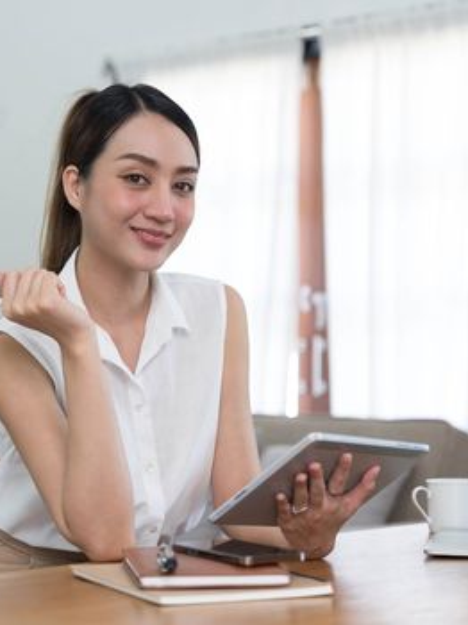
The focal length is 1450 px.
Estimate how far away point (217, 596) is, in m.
1.55
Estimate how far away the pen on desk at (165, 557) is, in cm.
159.9
